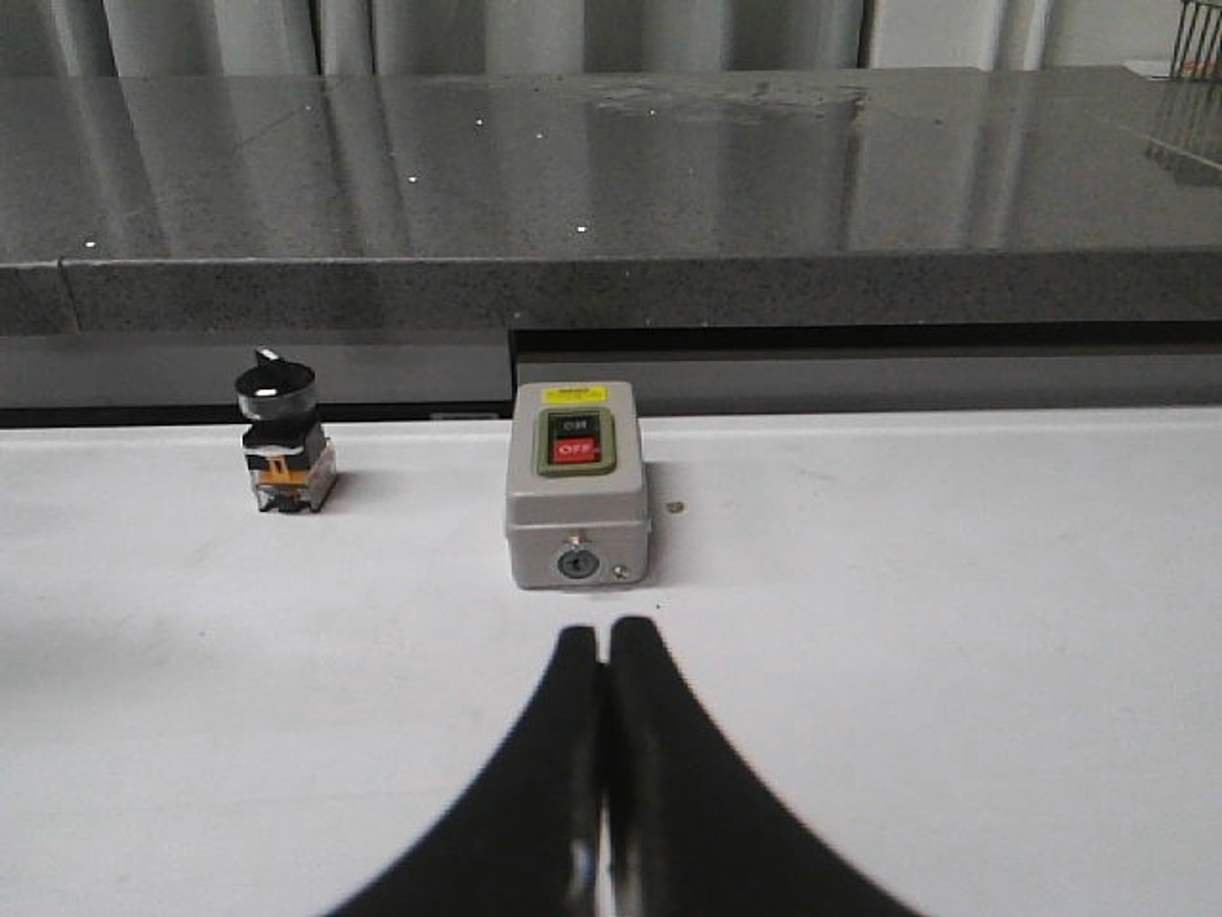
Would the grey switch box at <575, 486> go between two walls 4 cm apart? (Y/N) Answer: N
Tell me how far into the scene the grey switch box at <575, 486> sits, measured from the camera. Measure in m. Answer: 0.374
